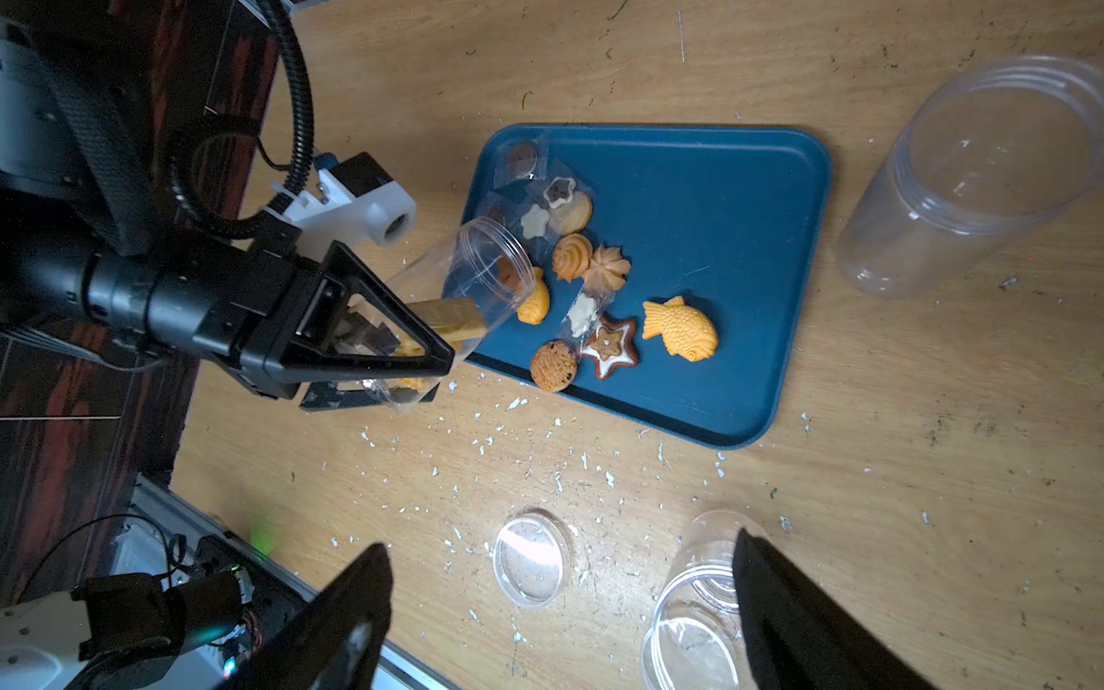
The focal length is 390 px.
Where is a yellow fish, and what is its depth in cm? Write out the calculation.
Pixel: (687, 332)
Endpoints: (643, 306), (716, 349)
Size in the image = √((716 - 643)² + (349 - 306)²) = 85 px
Real size ≈ 6.1 cm
Distance from the camera = focal length · real size / size in the image = 390 · 6.1 / 85 = 28.0 cm
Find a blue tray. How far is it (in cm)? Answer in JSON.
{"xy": [710, 199], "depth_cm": 30.3}
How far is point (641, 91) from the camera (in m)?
0.344
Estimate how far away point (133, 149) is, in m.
0.160
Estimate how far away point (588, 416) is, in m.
0.320
